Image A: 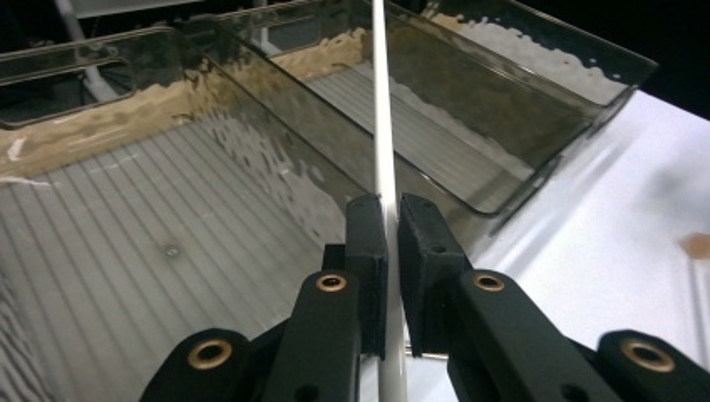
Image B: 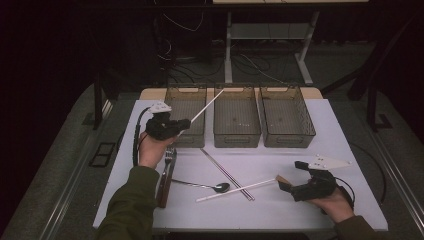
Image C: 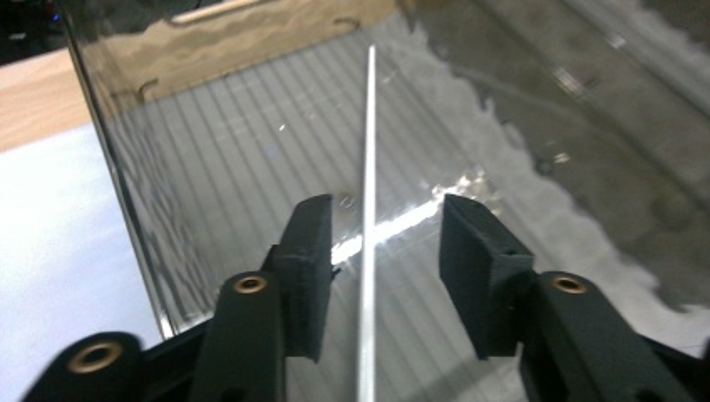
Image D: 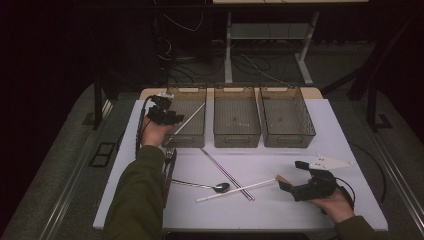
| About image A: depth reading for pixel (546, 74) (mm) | 424 |
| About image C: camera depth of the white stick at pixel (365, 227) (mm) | 182 |
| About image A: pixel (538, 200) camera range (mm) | 307 |
